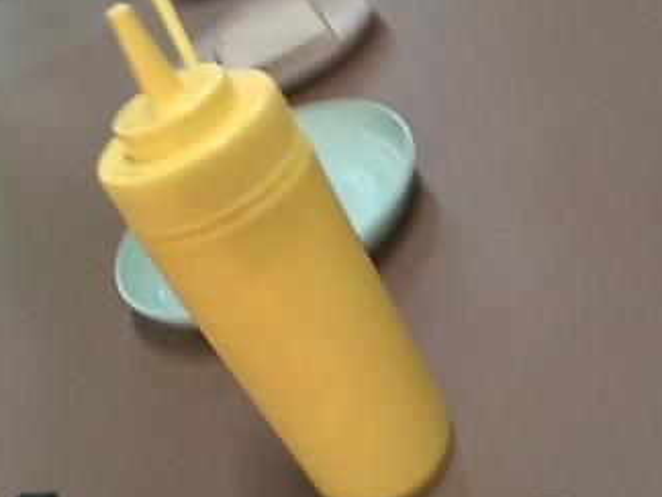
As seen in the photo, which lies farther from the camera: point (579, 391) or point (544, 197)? Point (544, 197) is further.
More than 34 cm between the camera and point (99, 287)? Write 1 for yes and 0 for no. 1
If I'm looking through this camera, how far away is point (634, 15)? I'd estimate 51.3 cm.
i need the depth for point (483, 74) The camera is 53.5 cm from point (483, 74).
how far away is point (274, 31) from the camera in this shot Maybe 71.5 cm.
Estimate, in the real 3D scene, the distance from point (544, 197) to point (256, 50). Just about 37.2 cm.
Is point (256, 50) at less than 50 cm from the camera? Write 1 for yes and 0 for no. 0
